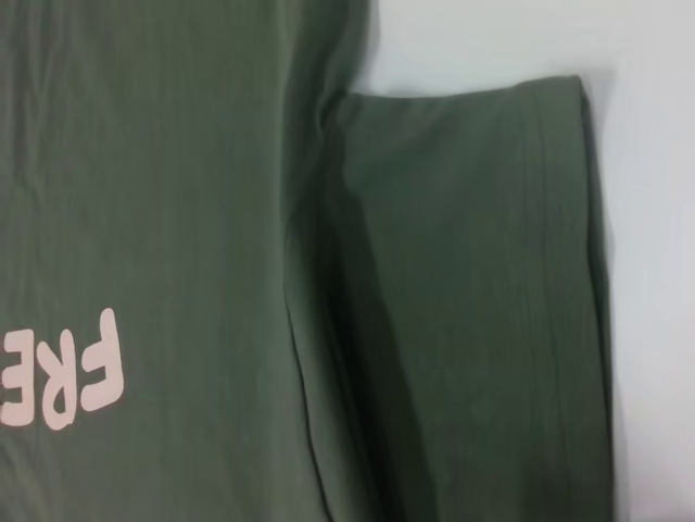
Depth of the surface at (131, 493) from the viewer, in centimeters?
~30.9 cm

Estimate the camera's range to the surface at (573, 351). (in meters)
~0.201 m

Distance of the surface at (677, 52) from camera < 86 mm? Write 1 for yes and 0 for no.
0

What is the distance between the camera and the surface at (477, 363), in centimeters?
~21.7 cm

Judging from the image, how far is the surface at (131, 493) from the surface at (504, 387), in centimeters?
~19.2 cm

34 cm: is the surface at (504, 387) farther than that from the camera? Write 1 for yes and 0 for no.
0

